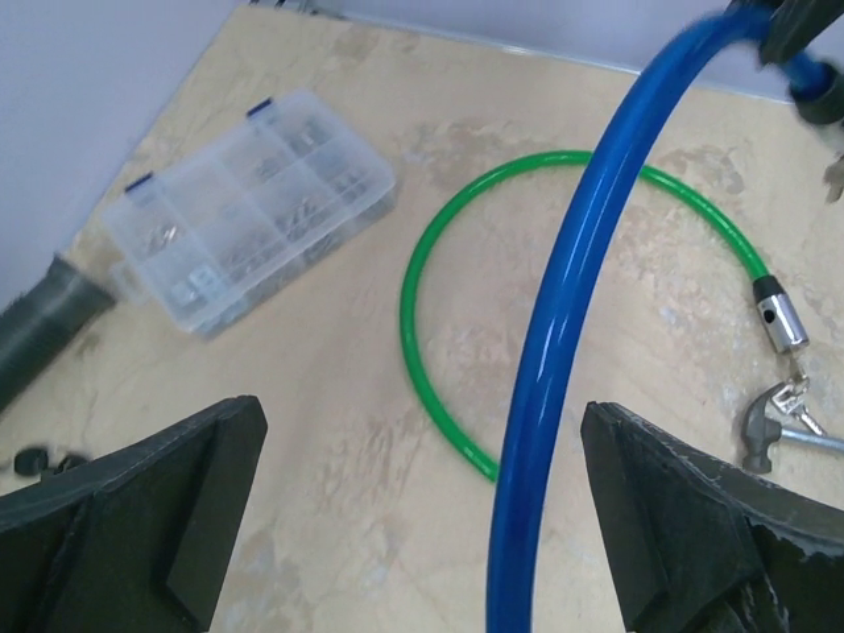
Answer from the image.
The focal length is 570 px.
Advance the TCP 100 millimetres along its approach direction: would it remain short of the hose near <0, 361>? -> Yep
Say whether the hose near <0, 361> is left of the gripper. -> Yep
